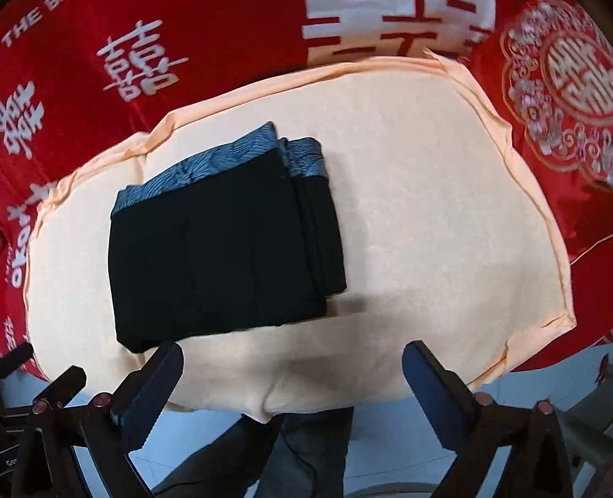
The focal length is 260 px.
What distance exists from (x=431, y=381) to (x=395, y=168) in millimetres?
264

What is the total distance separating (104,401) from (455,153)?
391 mm

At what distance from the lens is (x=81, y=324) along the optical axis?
1.069 feet

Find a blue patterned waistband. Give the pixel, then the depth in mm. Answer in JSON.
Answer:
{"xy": [213, 161], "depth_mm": 248}

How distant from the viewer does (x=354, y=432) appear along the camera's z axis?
724 mm

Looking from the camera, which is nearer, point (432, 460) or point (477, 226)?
point (477, 226)

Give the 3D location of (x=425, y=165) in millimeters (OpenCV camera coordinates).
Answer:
(146, -105, 288)

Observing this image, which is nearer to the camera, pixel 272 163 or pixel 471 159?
pixel 272 163

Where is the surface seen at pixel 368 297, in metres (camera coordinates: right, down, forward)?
(0.065, 0.050, 0.267)

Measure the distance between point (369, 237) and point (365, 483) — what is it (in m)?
0.997

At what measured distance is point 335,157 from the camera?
308 millimetres

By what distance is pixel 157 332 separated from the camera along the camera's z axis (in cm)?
23.8

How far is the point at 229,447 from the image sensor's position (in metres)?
0.379

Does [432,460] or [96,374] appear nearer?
[96,374]

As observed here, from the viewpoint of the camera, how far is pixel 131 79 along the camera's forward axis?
11.30 inches

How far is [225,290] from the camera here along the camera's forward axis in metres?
0.224

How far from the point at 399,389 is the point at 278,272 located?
0.662 feet

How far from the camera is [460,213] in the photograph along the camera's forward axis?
271 millimetres
